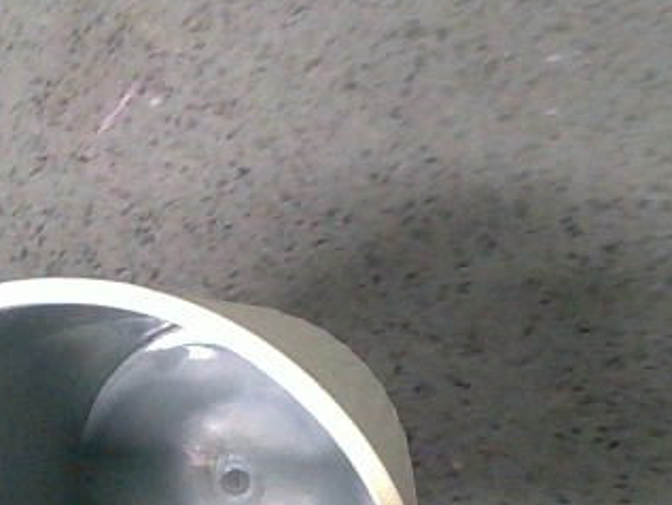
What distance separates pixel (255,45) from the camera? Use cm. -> The camera is separated from pixel (255,45) by 25.1cm.
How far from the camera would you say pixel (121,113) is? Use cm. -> From the viewpoint of this photo, pixel (121,113) is 26.1cm away.
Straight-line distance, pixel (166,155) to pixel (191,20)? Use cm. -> distance from pixel (166,155) to pixel (191,20) is roughly 4.1cm
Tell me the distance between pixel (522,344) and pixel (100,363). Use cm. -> distance from pixel (522,344) to pixel (100,363) is roughly 11.1cm
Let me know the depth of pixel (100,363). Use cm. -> Judging by eye, pixel (100,363) is 15.2cm from the camera.
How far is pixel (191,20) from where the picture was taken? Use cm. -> The scene depth at pixel (191,20) is 25.8cm.
